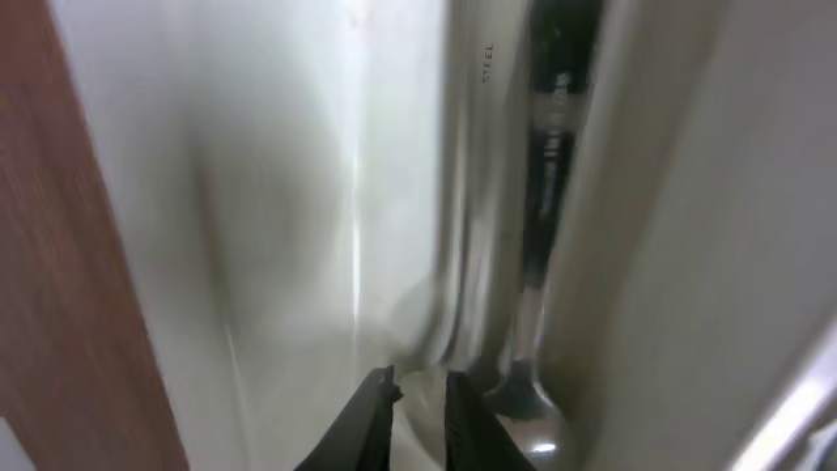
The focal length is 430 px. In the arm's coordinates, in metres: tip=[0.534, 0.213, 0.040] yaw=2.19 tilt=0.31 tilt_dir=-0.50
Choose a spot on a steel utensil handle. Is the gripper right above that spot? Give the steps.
Steel utensil handle: pixel (478, 157)
Going straight down, the gripper lands at: (449, 290)
Error right in the picture ≈ 0.005 m
Error up in the picture ≈ 0.041 m
Picture right, in the arm's axes = (cos(yaw), sin(yaw)) = (cos(2.19), sin(2.19)) = (-0.580, 0.814)
Picture up, in the arm's axes = (-sin(yaw), cos(yaw)) = (-0.814, -0.580)
Move = error right × picture right + error up × picture up = 0.005 × (-0.580, 0.814) + 0.041 × (-0.814, -0.580) = (-0.036, -0.020) m
New position = tip + move = (0.534, 0.213) + (-0.036, -0.020) = (0.498, 0.193) m
Length of the move = √((-0.036)² + (-0.020)²) = 0.041 m
Lined up (within 0.02 m)? 0.041 ≥ 0.02, so no
